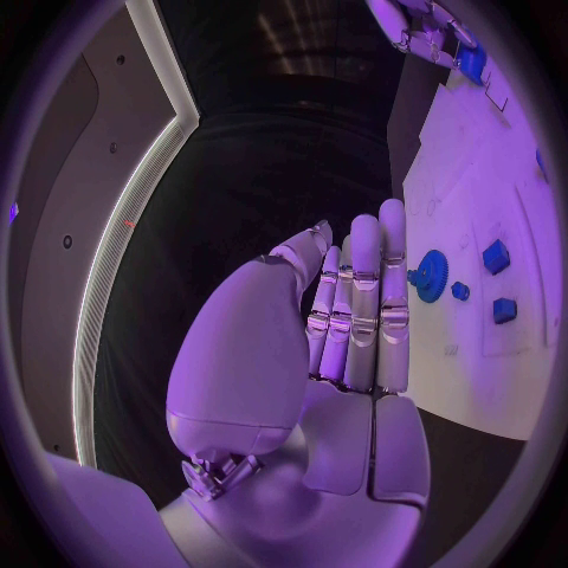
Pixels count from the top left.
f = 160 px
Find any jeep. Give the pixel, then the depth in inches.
not found
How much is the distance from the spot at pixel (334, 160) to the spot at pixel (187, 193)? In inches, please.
38.7 inches
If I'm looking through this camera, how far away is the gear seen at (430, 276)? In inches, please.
6.0 inches
